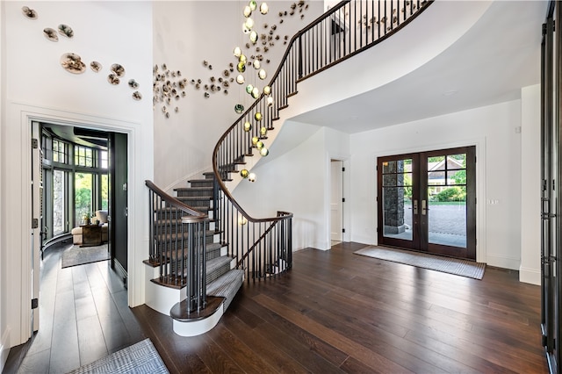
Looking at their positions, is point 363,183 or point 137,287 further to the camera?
point 363,183

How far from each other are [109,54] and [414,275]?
5081mm

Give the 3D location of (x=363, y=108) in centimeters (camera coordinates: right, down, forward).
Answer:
(143, -137, 396)

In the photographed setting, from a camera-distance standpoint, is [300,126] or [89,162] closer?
[300,126]

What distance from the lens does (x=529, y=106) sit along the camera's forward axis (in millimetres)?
3174

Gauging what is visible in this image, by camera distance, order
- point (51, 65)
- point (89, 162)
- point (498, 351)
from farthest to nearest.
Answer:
point (89, 162)
point (51, 65)
point (498, 351)

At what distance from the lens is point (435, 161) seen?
469 centimetres

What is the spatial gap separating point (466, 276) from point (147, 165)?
4830 mm

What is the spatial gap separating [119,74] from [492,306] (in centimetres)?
506

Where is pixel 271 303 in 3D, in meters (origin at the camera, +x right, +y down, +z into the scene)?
(-0.11, 1.41, 2.76)

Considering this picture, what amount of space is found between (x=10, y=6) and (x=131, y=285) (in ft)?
9.81

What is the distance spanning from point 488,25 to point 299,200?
4.27 meters

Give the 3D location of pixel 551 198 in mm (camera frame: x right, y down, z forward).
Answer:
(1967, 86, 1661)

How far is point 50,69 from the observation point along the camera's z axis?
7.45ft

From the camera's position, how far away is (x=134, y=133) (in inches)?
109

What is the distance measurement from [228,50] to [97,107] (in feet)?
14.4

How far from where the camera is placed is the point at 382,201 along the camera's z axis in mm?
5438

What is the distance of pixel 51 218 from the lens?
19.4ft

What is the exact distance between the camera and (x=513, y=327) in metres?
2.22

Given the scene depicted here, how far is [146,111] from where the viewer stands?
2.86m

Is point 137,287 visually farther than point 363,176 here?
No

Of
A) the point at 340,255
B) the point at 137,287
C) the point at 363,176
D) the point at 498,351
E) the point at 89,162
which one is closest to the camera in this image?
the point at 498,351

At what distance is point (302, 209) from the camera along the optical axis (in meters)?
5.58
